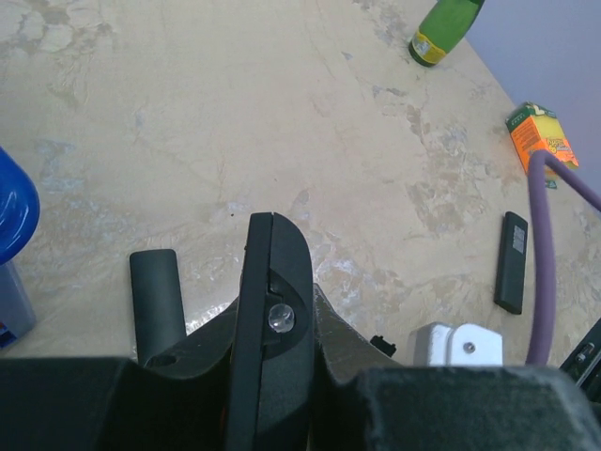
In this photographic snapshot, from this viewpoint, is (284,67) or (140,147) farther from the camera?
(284,67)

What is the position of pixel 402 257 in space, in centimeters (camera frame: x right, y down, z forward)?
(11.4, 3.5, 43.5)

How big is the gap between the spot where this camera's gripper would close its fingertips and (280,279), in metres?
0.08

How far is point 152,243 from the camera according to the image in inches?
12.94

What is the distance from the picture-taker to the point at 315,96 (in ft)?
1.61

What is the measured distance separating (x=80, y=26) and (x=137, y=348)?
1.147 ft

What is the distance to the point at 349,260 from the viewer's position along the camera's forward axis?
0.40 m

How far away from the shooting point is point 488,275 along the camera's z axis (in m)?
0.48

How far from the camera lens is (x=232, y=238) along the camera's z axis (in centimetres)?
36.1

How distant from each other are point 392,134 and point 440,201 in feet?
0.38

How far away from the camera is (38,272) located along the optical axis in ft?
0.94

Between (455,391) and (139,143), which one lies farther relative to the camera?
(139,143)

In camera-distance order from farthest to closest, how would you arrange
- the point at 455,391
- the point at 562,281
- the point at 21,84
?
the point at 562,281
the point at 21,84
the point at 455,391

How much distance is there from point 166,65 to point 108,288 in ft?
0.86

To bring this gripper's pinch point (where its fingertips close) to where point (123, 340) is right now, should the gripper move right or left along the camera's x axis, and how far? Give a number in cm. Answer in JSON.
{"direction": "left", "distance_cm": 13.7}

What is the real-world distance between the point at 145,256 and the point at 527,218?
1.795 feet

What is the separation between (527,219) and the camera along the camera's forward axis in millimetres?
565

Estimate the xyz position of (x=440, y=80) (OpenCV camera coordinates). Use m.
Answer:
(0.233, -0.256, 0.630)

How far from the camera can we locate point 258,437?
0.07 meters

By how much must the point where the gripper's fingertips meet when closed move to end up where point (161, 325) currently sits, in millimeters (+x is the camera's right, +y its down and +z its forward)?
(-109, 54, 144)

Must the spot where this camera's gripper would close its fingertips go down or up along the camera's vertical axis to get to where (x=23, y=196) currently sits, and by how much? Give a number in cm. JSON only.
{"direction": "up", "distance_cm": 3.7}

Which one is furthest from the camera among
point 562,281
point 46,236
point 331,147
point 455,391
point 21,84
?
point 562,281

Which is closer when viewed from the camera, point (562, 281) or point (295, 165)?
point (295, 165)

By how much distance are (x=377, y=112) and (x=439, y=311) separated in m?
0.29

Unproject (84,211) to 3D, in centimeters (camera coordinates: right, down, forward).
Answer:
(-19.4, -1.5, 31.7)

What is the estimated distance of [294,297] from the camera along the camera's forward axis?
7.4 cm

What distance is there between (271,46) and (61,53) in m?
0.25
